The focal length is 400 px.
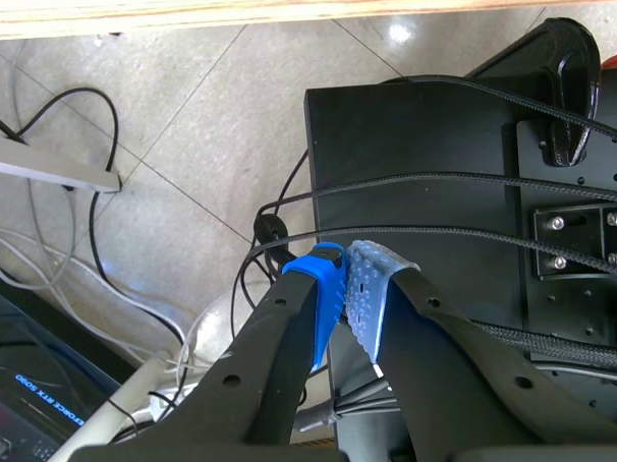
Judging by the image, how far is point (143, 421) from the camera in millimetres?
775

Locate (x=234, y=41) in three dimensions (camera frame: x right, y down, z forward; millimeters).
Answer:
(-143, -369, 787)

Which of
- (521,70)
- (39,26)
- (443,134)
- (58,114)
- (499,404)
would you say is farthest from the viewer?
(58,114)

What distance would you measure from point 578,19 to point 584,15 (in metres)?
0.014

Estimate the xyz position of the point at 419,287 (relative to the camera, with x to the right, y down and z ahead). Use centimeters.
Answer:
(2.6, 1.3, 9.2)

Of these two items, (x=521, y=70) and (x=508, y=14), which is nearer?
(x=521, y=70)

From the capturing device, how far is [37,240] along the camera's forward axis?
0.781 meters

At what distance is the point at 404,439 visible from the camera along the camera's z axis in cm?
31.4

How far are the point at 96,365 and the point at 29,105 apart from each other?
51.1cm

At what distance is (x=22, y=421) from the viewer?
67.0cm

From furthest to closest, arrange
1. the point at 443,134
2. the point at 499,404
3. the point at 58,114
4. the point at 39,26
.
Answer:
the point at 58,114, the point at 443,134, the point at 39,26, the point at 499,404

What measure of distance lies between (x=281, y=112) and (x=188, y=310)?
43.8 centimetres

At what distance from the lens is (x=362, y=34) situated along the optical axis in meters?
0.800

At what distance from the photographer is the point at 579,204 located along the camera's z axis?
307mm

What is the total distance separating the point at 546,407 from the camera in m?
0.057

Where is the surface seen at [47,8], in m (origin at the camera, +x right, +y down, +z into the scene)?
(-0.048, -0.041, 0.076)

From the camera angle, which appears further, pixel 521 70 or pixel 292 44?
pixel 292 44

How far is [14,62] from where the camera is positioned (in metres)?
0.768

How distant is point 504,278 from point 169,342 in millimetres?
684

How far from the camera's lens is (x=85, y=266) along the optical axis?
2.584 ft

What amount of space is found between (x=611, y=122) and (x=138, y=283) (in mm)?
778

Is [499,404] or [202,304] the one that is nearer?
[499,404]

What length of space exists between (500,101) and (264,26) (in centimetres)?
61.2
